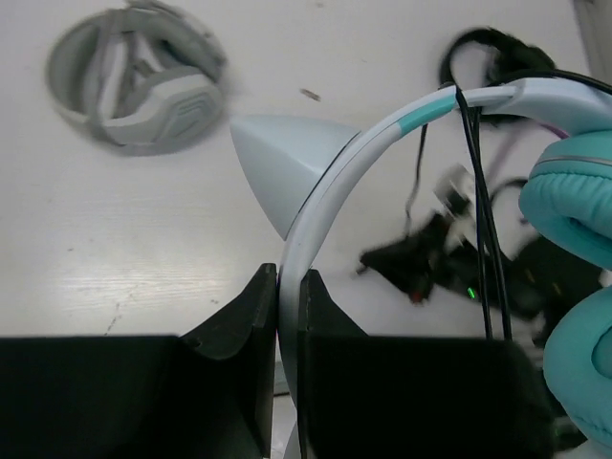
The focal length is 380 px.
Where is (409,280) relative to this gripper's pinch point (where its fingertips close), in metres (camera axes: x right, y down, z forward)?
(0.132, 0.041, 0.306)

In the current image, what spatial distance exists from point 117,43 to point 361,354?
58.8 centimetres

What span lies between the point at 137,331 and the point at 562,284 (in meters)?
0.46

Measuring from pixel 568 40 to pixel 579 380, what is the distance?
80.9cm

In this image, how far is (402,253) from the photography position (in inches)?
17.58

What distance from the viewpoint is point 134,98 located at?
0.45 m

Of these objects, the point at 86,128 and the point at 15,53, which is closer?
the point at 86,128

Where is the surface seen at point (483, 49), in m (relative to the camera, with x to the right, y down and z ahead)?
(0.312, -0.323, 0.653)

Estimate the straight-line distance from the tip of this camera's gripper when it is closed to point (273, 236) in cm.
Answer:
37.4

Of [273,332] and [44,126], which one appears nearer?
[273,332]

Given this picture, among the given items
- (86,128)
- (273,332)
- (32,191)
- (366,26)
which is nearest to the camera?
(273,332)

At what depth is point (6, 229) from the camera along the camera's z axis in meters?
0.46

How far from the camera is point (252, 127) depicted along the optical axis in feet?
0.47

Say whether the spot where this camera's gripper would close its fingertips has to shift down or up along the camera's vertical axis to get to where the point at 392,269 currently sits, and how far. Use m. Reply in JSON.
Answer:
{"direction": "down", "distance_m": 0.028}

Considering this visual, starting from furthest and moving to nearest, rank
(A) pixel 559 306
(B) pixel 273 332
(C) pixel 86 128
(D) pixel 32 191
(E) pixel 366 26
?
1. (E) pixel 366 26
2. (D) pixel 32 191
3. (C) pixel 86 128
4. (A) pixel 559 306
5. (B) pixel 273 332

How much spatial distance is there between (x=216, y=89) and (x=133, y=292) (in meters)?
0.28

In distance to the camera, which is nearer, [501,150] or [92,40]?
[92,40]

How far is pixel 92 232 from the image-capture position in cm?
47.5

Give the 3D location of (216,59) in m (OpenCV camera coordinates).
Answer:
(-0.113, -0.219, 0.472)

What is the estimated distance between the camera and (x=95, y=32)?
0.49 meters

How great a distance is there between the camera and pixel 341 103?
585 mm

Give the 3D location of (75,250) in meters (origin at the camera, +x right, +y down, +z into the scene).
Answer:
(-0.289, 0.021, 0.466)

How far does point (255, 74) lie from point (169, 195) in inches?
8.93

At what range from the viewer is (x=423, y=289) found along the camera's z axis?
1.426 feet

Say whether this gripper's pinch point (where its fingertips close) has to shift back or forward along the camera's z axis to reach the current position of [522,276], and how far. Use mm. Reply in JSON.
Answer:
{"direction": "forward", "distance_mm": 183}

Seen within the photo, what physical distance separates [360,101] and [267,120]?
486 millimetres

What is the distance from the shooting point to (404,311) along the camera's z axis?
538 millimetres
